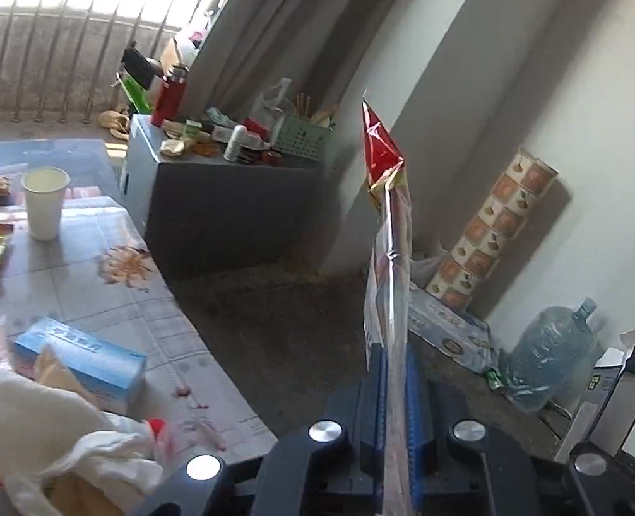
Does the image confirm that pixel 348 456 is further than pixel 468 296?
No

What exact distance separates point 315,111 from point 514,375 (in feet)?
3.974

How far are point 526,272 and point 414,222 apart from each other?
21.26 inches

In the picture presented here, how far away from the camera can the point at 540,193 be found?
122.4 centimetres

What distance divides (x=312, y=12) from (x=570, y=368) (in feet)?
5.117

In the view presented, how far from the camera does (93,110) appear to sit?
5.919ft

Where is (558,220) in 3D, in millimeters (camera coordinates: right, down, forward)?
(957, -158, 1337)

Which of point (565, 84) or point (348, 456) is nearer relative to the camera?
point (348, 456)

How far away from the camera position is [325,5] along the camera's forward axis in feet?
3.630

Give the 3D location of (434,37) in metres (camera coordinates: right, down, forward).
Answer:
(0.339, -0.701, 1.045)

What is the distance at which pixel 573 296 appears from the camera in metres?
1.315

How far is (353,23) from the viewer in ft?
4.023

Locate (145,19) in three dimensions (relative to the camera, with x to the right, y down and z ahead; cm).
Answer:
(-98.4, -125.4, 165.5)

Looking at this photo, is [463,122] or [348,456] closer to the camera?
[348,456]

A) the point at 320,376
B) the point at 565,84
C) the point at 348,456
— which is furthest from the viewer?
the point at 565,84

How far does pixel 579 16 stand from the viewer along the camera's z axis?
1.133 meters

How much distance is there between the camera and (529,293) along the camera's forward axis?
1.455 m

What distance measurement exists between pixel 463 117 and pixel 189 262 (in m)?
1.134

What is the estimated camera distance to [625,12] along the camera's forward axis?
0.970 metres

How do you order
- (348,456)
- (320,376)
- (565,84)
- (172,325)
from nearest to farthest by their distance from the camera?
(348,456), (172,325), (320,376), (565,84)

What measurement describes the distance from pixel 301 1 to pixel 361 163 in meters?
0.609

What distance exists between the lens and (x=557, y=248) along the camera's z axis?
4.437 feet

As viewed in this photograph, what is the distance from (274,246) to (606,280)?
1.289 meters
